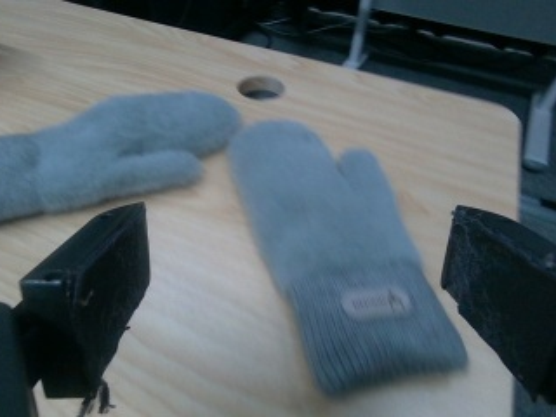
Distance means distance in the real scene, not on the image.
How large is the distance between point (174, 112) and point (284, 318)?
0.189 metres

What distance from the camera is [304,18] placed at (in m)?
2.052

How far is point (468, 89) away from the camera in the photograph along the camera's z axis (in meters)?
1.625

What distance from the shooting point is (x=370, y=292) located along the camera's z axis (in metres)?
0.204

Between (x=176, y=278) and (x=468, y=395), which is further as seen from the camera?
(x=176, y=278)

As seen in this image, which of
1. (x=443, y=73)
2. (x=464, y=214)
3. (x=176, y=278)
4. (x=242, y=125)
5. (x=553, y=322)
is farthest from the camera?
(x=443, y=73)

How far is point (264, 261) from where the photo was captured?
251 millimetres

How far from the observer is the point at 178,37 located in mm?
476

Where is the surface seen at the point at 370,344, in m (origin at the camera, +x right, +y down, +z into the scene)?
(0.044, 0.066, 0.184)

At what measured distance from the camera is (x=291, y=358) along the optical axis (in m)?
0.209

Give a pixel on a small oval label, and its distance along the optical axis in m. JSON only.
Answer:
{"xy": [374, 304], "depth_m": 0.198}

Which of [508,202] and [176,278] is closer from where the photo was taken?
[176,278]

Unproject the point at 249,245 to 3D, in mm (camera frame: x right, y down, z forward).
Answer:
(-20, 26, 260)

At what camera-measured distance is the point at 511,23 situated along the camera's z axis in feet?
4.567

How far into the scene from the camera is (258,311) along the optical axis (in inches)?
8.94

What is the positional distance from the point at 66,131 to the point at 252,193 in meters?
0.156

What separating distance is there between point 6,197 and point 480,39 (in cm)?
213.8
